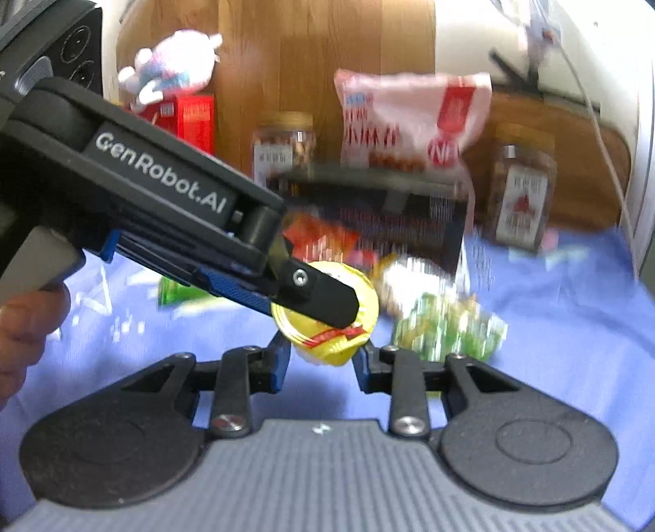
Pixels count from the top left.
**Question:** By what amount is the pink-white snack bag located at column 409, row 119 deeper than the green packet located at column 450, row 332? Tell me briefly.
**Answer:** It's 7.7 inches farther away.

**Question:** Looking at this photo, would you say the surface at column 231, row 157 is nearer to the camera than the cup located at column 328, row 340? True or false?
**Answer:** false

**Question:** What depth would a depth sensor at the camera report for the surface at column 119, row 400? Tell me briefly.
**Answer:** Roughly 2.2 inches from the viewpoint.

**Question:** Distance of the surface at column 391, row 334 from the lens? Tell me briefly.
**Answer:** 7.9 inches, roughly.

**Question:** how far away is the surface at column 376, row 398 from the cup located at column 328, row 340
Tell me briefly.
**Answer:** Roughly 2.9 inches in a straight line.

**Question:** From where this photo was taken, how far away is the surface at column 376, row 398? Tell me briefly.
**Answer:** 6.1 inches from the camera.

